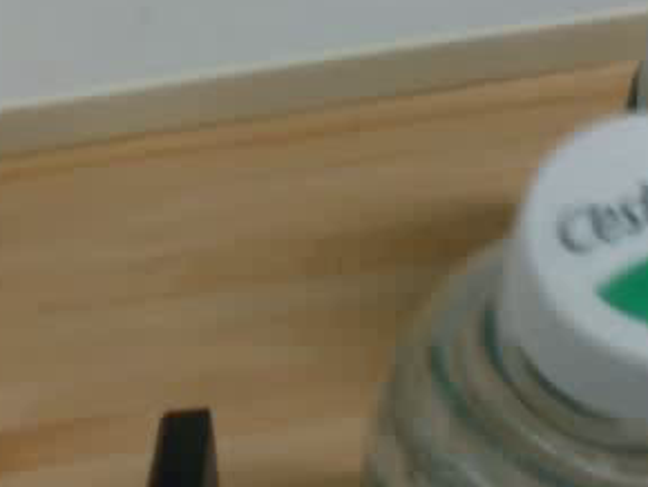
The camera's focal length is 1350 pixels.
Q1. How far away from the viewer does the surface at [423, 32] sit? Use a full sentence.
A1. Along the camera's viewing axis, the surface at [423, 32] is 15.3 inches out.

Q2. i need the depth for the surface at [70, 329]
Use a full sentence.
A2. The surface at [70, 329] has a depth from the camera of 13.4 inches.

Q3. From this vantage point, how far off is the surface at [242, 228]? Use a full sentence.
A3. The estimated depth of the surface at [242, 228] from the camera is 13.9 inches.

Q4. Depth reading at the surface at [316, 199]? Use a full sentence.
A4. The distance between the lens and the surface at [316, 199] is 14.1 inches.

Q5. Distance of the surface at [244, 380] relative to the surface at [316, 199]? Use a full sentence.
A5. The distance separating the surface at [316, 199] and the surface at [244, 380] is roughly 2.2 inches.

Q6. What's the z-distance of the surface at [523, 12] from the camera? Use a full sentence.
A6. The camera is separated from the surface at [523, 12] by 15.4 inches.

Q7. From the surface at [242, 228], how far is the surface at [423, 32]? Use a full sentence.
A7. The distance from the surface at [242, 228] to the surface at [423, 32] is 3.2 inches.

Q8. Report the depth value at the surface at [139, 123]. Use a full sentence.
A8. Seen from the camera, the surface at [139, 123] lies at a depth of 14.3 inches.

